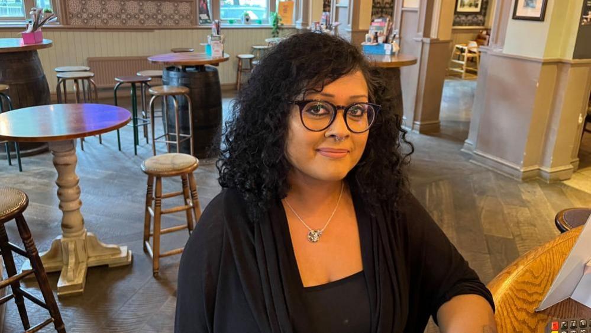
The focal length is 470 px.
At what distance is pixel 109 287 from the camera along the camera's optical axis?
254cm

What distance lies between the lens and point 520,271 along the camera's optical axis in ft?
3.73

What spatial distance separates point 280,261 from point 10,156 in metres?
4.32

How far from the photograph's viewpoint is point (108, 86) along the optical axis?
23.2 feet

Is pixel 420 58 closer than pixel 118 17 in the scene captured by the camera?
Yes

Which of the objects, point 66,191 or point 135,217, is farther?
point 135,217

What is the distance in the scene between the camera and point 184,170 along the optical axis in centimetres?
257

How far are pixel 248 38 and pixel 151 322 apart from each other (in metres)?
6.36

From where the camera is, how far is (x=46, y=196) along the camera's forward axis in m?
3.63

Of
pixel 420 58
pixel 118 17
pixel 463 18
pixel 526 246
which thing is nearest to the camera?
pixel 526 246

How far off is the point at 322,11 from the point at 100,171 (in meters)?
5.17

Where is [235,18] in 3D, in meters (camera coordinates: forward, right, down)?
(7.93, -1.03, -2.51)

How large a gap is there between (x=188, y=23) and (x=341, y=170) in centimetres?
696

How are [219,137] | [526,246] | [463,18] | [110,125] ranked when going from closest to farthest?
[219,137], [110,125], [526,246], [463,18]

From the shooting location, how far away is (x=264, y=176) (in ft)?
3.57

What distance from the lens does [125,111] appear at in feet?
8.70

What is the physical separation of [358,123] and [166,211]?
1.82m

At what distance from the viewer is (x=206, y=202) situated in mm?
3611

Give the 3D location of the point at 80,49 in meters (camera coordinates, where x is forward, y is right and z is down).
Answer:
(6.75, -3.11, -1.69)

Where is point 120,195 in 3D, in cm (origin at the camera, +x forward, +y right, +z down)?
(368, -138, 23)

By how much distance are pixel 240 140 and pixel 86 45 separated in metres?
6.55

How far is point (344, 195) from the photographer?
1214 mm

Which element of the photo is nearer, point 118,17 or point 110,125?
point 110,125
